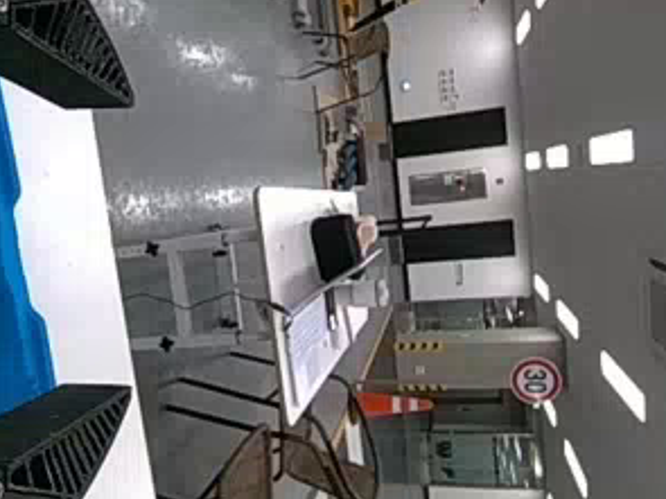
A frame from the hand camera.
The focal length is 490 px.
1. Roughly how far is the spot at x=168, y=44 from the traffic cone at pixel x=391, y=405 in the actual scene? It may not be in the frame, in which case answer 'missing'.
The traffic cone at pixel x=391, y=405 lies at a distance from the spot at x=168, y=44 of about 371cm.
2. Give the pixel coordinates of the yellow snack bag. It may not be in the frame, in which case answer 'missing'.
missing
